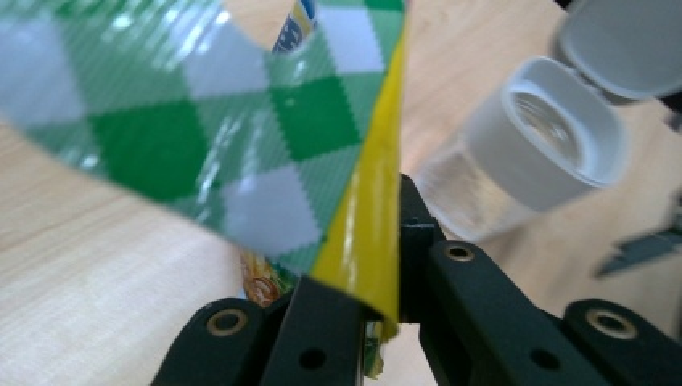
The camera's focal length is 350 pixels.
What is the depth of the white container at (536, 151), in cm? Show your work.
Physical span ≈ 7.8 cm
Opposite edges: (516, 73), (623, 173)
Span in the image = √((623 − 516)² + (173 − 73)²) = 146 px
Depth = focal length × physical span / span in the image = 350 × 7.8 / 146 = 18.7 cm
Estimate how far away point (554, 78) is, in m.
0.209
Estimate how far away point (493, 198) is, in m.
0.208
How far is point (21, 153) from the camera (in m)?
0.187
